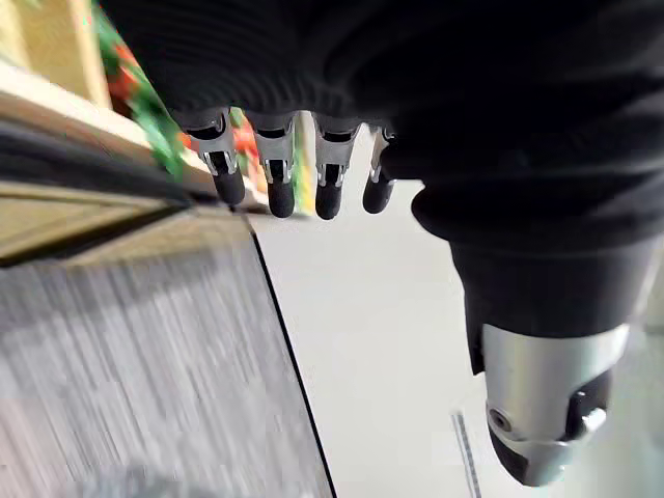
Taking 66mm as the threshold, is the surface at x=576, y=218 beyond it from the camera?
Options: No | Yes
No

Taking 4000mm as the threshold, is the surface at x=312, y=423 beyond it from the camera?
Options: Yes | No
No

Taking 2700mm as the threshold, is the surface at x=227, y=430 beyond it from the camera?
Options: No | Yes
No

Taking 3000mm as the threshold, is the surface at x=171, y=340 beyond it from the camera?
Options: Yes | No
No

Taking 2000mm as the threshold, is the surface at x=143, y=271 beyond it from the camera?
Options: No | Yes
No

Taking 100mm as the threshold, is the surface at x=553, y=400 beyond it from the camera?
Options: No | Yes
No

